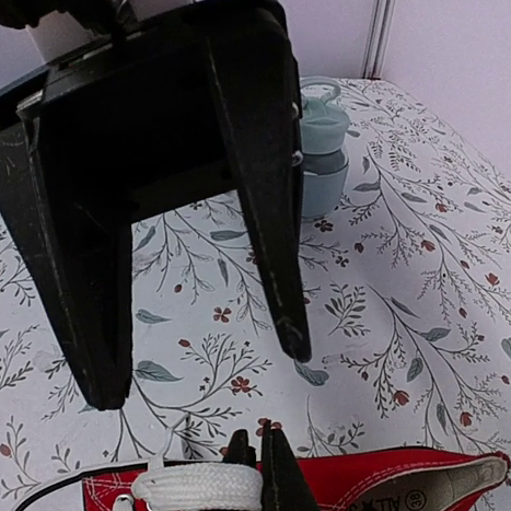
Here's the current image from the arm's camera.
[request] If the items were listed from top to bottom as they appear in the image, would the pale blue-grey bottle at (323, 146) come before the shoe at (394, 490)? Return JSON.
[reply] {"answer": "yes"}
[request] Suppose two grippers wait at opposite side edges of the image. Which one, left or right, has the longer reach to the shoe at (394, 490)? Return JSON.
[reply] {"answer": "left"}
